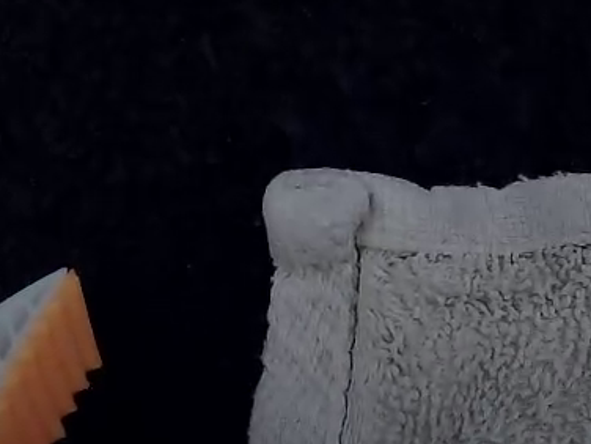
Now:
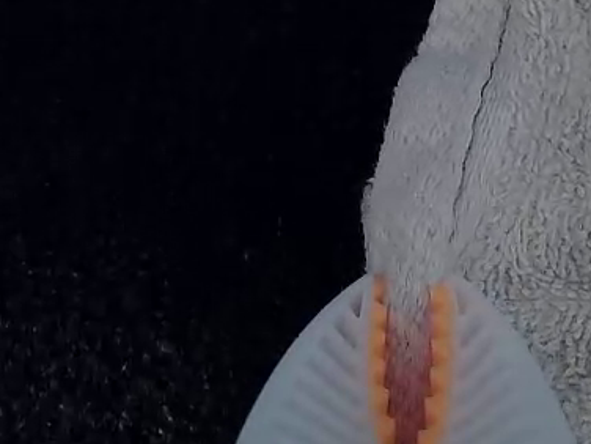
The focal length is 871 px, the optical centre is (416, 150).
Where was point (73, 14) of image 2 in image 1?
out of view
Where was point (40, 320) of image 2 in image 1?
out of view
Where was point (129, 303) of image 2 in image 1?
out of view
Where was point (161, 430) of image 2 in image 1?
out of view
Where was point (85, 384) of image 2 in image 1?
out of view
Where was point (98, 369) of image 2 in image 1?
out of view
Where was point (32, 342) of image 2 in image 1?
out of view
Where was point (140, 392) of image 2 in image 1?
out of view
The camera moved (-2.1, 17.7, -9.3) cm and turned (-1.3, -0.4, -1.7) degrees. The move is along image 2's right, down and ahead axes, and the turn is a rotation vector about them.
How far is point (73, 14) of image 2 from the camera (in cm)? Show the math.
Match in image 1: out of view, so can't triangulate
Estimated depth: about 18.1 cm
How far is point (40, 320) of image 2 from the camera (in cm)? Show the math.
Match in image 1: out of view, so can't triangulate
Estimated depth: about 16.9 cm
